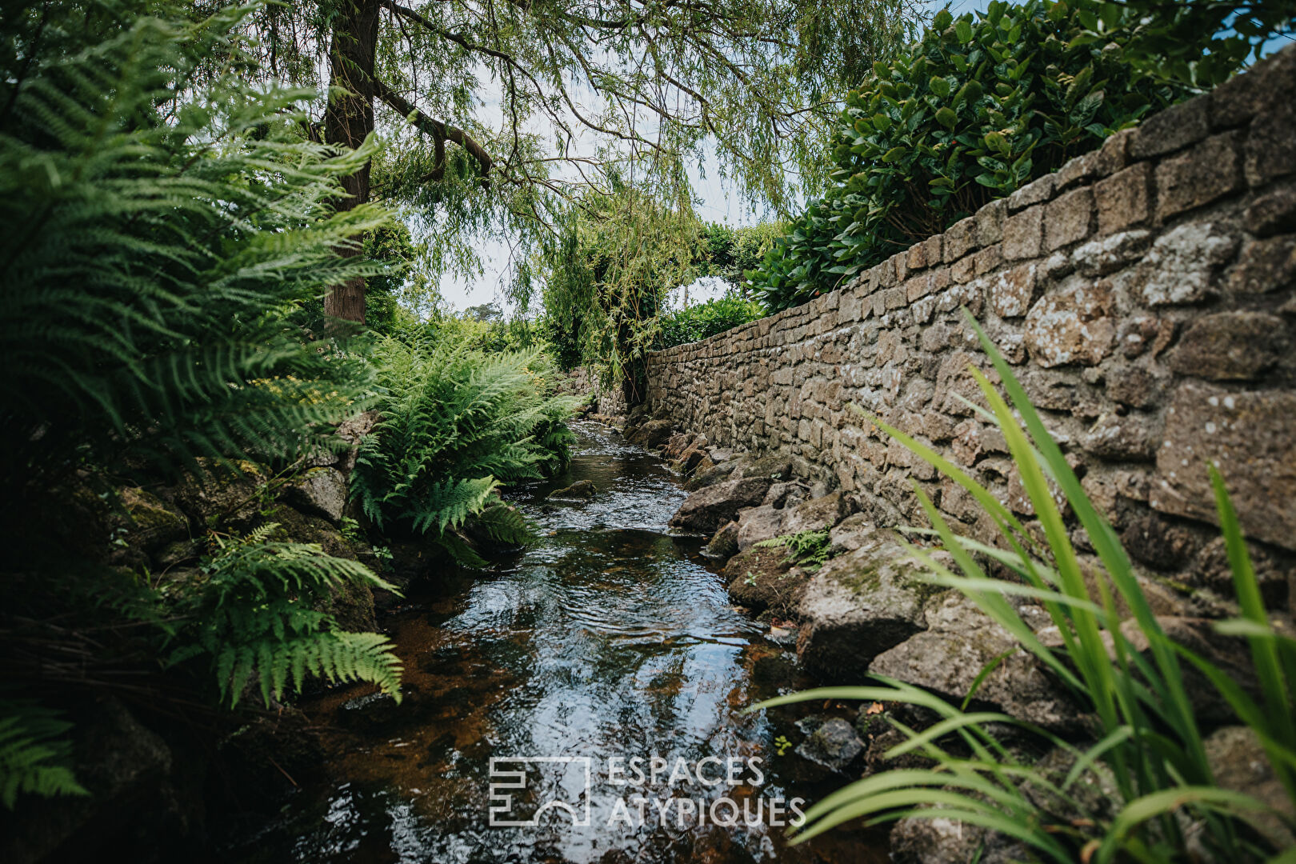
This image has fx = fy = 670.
(1) Check whether the width of the green shrub at (458, 439) is under 6 feet.
Solution: yes
(2) how far away is the green shrub at (458, 439) from the camera in this shot
A rough figure will do. Write numbers in words.
Solution: ten feet
